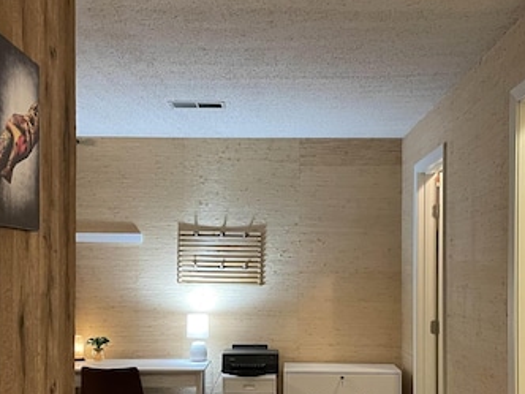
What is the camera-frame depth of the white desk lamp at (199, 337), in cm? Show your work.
Opposite edges: (197, 312), (197, 362)
True size parallel to the image plane: about 37.1 cm
Apparent size = 362 - 312 = 50 px
Focal length: about 680 px
Depth = focal length * true size / apparent size = 680 * 37.1 / 50 = 504.6 cm
